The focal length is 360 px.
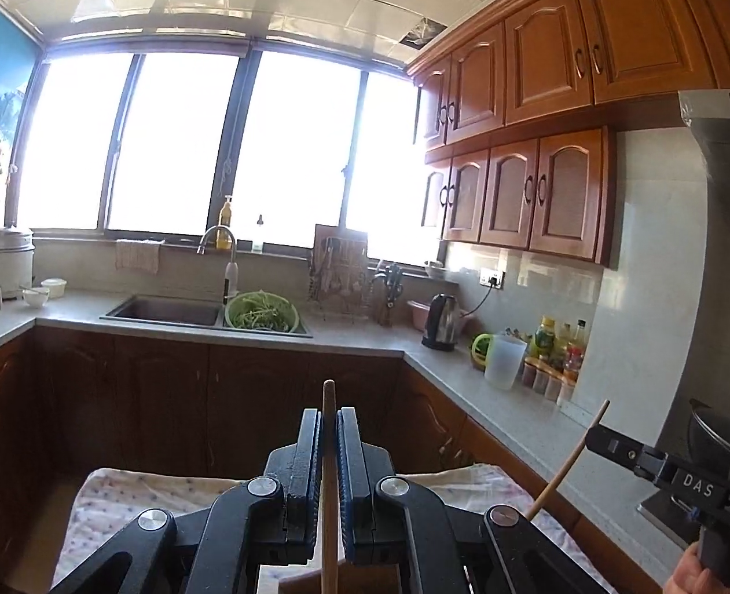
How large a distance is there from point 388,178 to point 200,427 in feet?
5.369

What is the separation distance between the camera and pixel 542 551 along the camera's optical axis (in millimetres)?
49

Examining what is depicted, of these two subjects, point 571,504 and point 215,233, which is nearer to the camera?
point 571,504

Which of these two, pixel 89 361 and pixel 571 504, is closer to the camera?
pixel 571 504

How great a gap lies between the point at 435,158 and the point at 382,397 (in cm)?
122.1

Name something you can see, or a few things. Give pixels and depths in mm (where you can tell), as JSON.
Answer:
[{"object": "flowered tablecloth", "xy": [121, 502], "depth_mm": 378}, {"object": "green colander", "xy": [261, 311], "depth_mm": 1440}, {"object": "sink", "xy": [163, 311], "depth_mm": 1348}, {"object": "clear jug", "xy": [503, 360]}, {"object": "grey counter", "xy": [516, 409], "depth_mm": 940}, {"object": "wooden chopstick", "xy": [329, 526]}]

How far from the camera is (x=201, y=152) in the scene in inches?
65.77

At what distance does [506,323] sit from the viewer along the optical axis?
1.592 meters

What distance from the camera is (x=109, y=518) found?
0.337 meters

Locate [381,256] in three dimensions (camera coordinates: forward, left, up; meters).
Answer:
(2.060, -0.098, 0.234)

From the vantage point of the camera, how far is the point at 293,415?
1.281m

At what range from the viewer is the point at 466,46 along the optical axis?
1.310m

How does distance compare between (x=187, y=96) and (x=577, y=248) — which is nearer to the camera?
(x=577, y=248)

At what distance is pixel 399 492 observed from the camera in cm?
7.0

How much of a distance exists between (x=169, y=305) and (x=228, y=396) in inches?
21.56

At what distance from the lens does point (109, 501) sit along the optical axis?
368mm

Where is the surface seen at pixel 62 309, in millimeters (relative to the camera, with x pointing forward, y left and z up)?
(1030, 1171, -22)

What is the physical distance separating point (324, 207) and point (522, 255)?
1.065m
